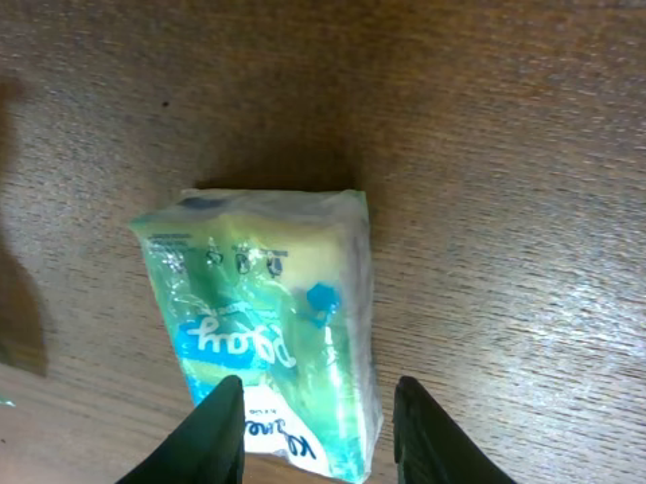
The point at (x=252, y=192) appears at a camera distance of 4.2 inches.
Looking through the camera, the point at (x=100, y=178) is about 4.9 inches away.
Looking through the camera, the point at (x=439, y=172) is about 4.0 inches away.
